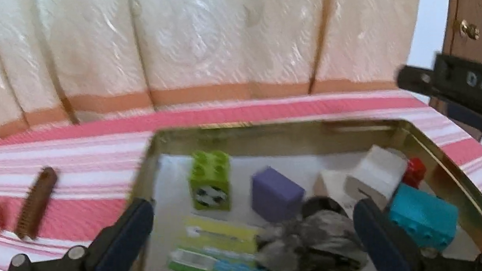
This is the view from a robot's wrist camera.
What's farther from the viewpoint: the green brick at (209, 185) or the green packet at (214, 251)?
The green brick

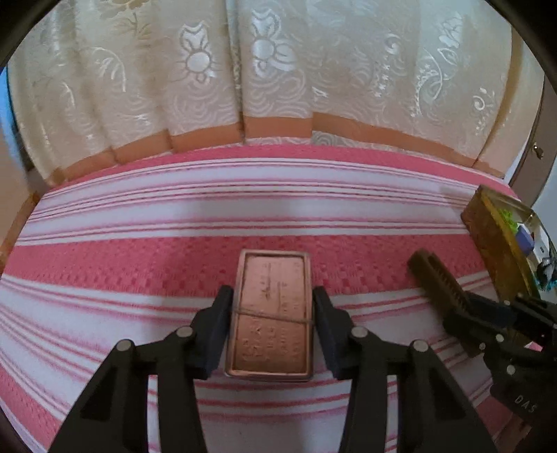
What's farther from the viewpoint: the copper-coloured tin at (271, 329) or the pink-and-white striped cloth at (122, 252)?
The pink-and-white striped cloth

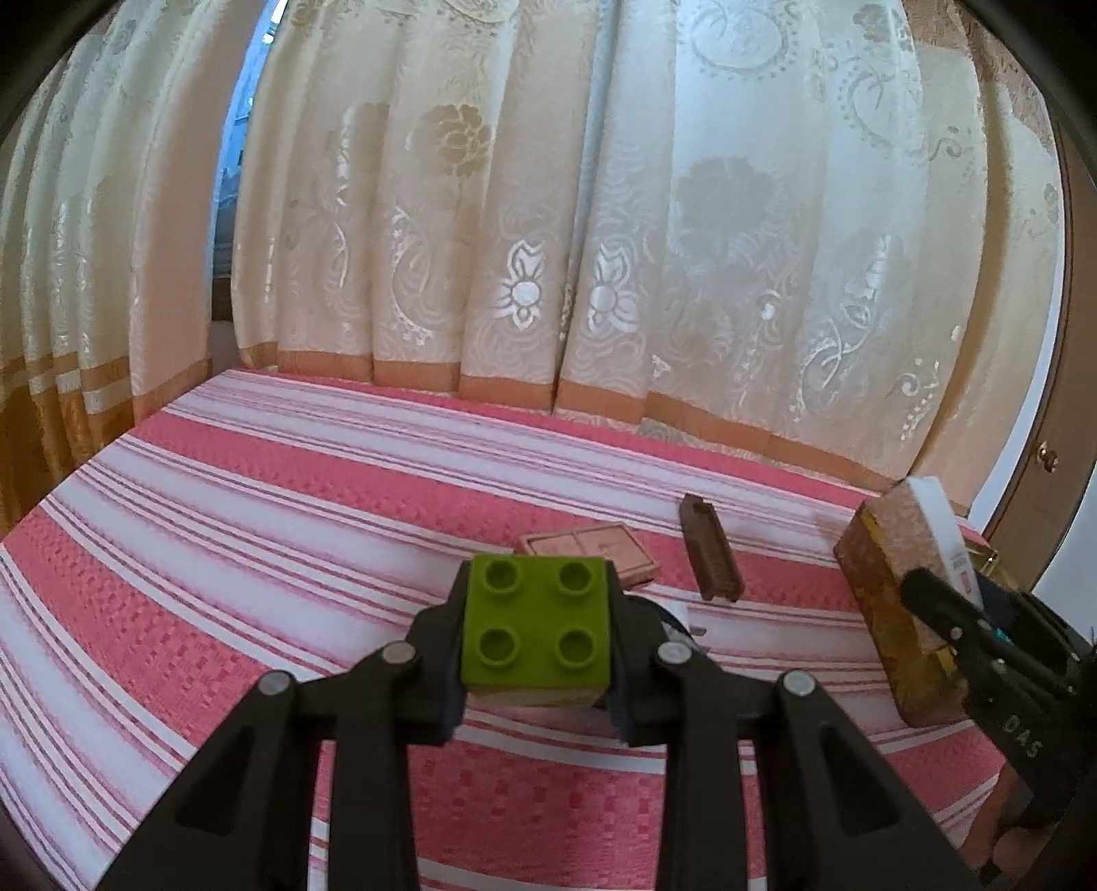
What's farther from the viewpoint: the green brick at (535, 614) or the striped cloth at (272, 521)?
The striped cloth

